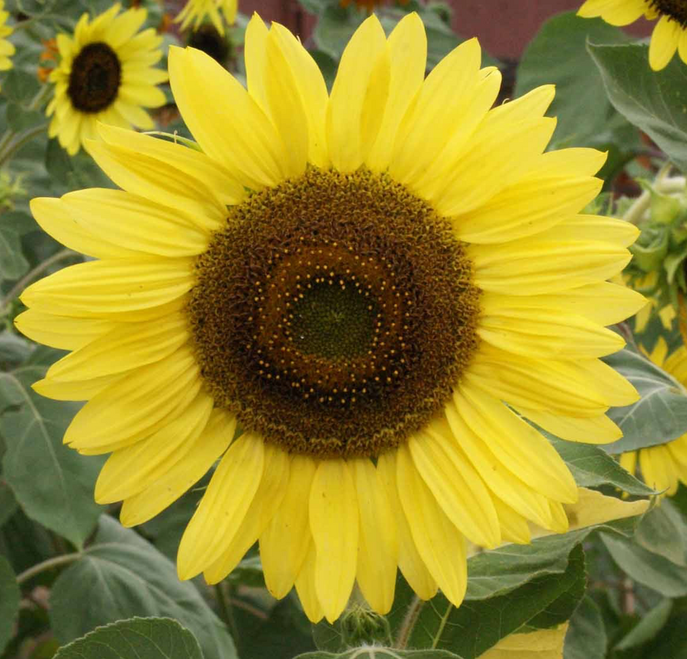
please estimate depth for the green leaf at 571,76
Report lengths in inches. It's roughly 26.2 in from the lens.
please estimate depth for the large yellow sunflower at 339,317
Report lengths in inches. It's roughly 15.8 in from the lens.
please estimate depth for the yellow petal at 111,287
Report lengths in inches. It's roughly 14.4 in from the lens.
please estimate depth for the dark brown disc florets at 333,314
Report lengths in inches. It's roughly 15.7 in from the lens.
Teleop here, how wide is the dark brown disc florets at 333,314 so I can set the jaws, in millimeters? That'd be about 74 mm.
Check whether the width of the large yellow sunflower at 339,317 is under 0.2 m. yes
